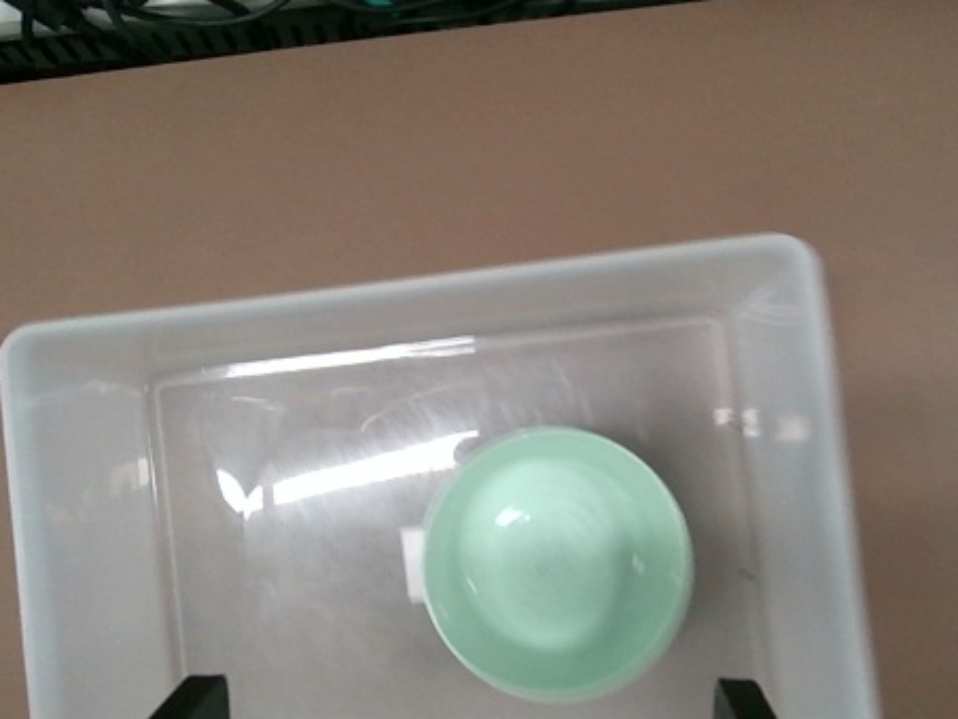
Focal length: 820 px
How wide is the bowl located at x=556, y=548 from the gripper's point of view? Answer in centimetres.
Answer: Maybe 12.4 cm.
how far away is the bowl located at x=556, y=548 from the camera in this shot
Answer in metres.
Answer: Depth: 0.411 m.
